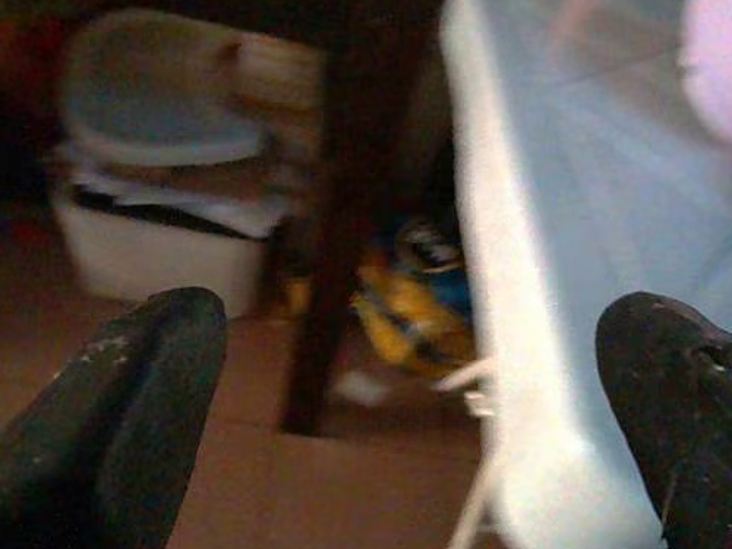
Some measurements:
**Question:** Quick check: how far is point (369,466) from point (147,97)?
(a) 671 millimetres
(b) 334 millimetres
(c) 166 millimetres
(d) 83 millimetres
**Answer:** a

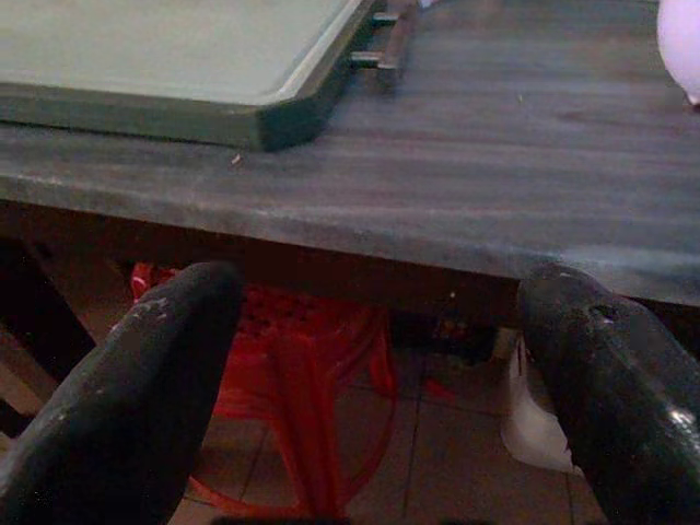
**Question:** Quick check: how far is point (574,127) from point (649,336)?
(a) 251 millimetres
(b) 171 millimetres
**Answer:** b

